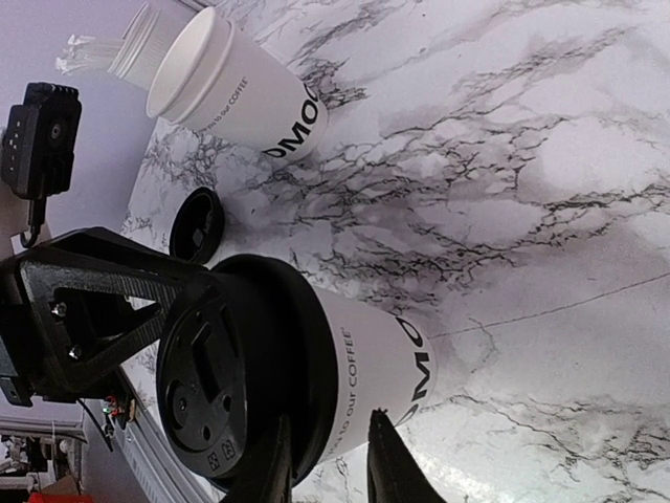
Distance of the cup seen at (382, 363) from the lens (millimeters)? 121 millimeters
Could you work out how far sideways the hand has to go to line up with the cup seen at (382, 363) (millimeters)? right 19 millimeters
